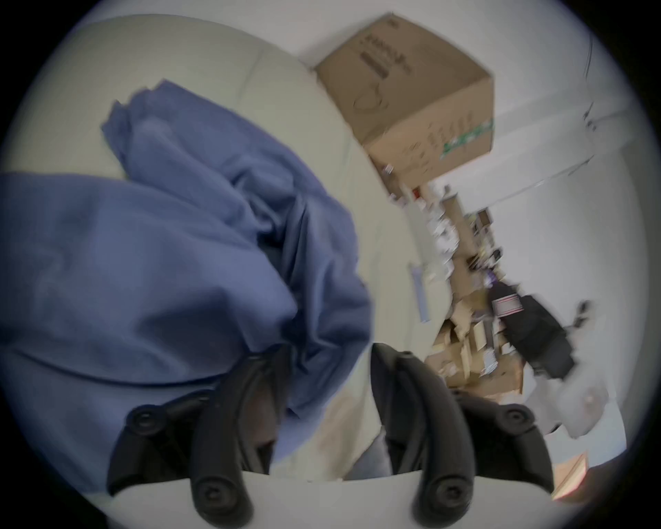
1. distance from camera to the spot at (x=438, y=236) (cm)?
62.9 cm
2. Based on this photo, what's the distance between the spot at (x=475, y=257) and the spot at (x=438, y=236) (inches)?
43.4 in
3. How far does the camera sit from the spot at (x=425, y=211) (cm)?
62.9 cm
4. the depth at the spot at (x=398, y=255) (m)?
0.466 m
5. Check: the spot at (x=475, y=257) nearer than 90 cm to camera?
no
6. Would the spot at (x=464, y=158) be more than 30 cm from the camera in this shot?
yes
